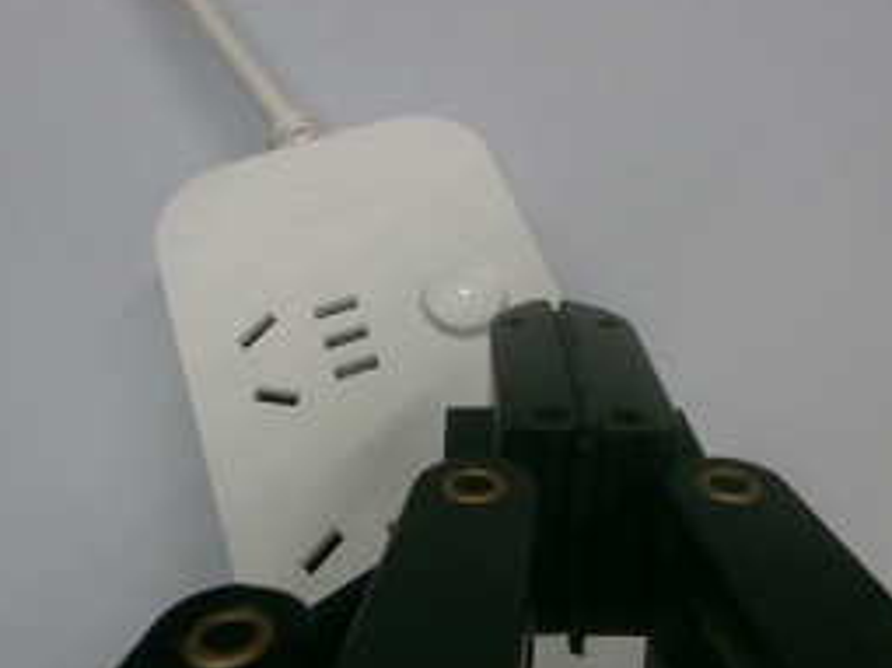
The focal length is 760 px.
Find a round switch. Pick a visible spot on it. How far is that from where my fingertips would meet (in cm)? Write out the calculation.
Where the fingertips would meet: pixel (534, 369), depth ~ 10.8 cm
Round switch: pixel (459, 288), depth ~ 14.0 cm
Ahead = object depth - fingertip depth = 14.0 - 10.8 = 3.2 cm
Right of the fingertips ~ -1.2 cm
Down from the fingertips ~ -1.6 cm
Distance = sqrt(ahead**2 + right**2 + down**2) = sqrt(3.2**2 + (-1.2)**2 + (-1.6)**2) = 3.8 cm
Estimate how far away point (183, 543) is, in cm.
15.0
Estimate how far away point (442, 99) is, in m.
0.201
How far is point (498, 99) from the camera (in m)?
0.201
